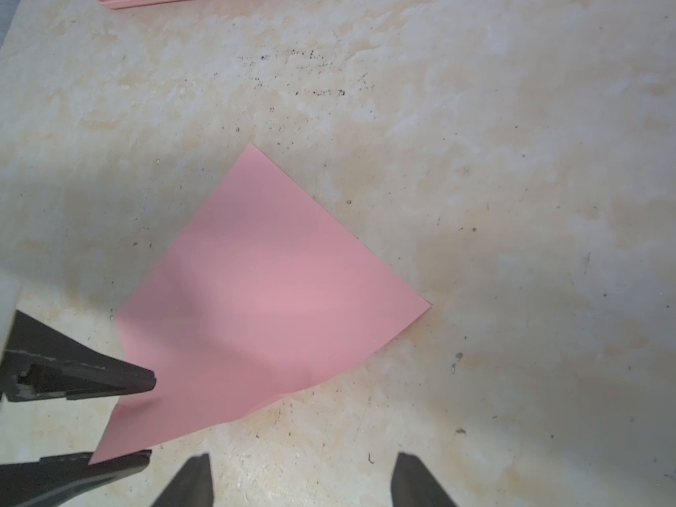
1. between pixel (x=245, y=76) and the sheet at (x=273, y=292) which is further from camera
Pixel (x=245, y=76) is further away.
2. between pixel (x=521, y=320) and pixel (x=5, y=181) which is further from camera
Pixel (x=5, y=181) is further away.
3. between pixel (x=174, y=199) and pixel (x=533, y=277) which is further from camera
Pixel (x=174, y=199) is further away.
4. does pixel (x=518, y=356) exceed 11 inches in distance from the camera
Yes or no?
No
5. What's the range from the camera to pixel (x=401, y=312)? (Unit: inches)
Approximately 8.3 inches.
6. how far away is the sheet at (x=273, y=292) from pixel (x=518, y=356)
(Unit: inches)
roughly 6.0 inches
